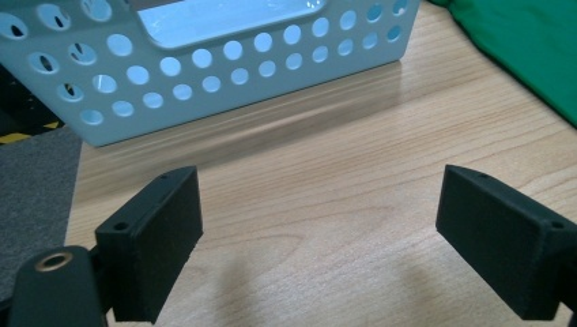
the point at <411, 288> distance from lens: 10.8 cm
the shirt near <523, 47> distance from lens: 18.1 cm
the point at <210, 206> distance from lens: 13.6 cm
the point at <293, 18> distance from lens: 14.0 cm
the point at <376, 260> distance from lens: 11.5 cm
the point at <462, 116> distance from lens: 15.5 cm
